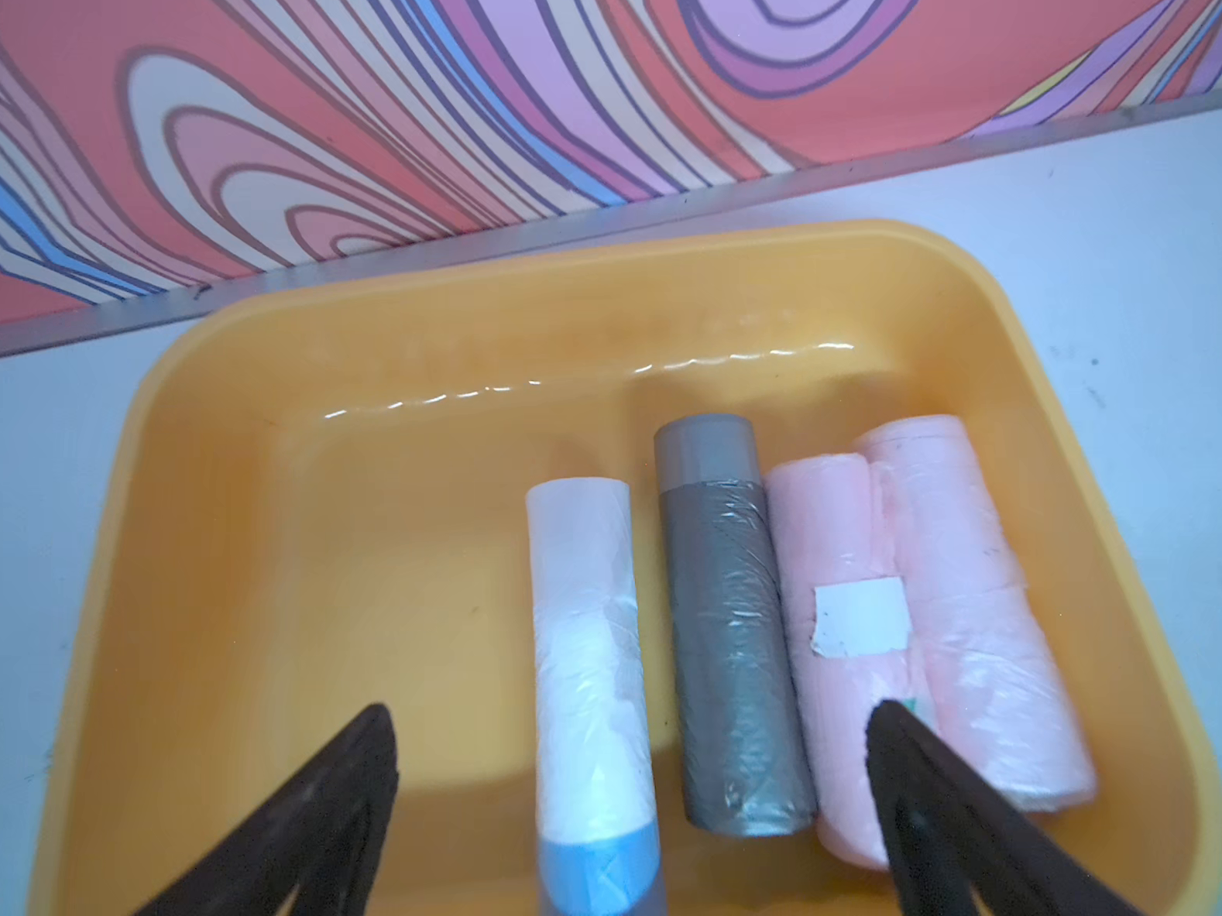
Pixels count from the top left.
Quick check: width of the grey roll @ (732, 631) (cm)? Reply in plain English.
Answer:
The true width of the grey roll @ (732, 631) is 4.3 centimeters.
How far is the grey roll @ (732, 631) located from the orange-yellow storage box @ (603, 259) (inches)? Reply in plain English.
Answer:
The distance from the grey roll @ (732, 631) to the orange-yellow storage box @ (603, 259) is 5.9 inches.
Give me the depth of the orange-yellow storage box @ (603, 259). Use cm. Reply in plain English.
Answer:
The camera sees the orange-yellow storage box @ (603, 259) at a depth of 21.9 centimeters.
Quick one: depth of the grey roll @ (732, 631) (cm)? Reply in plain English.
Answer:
Seen from the camera, the grey roll @ (732, 631) lies at a depth of 20.1 centimeters.
